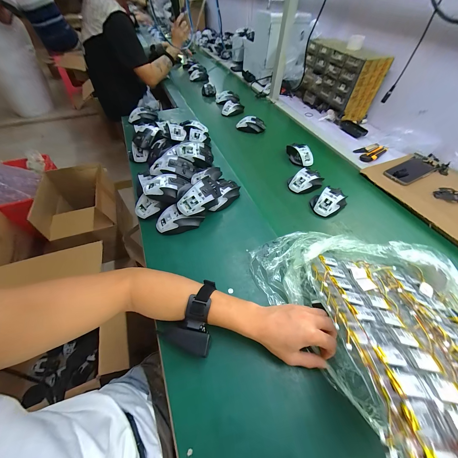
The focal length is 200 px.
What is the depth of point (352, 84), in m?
0.793
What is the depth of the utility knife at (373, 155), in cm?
70.0
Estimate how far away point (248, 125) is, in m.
0.782
